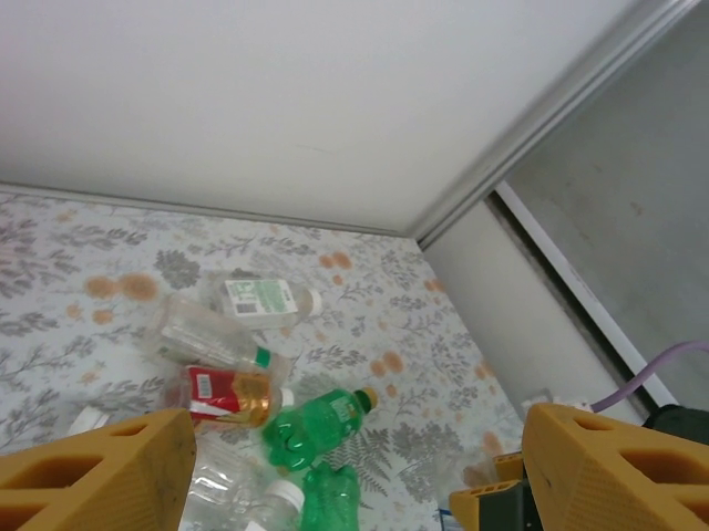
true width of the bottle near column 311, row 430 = 58 millimeters
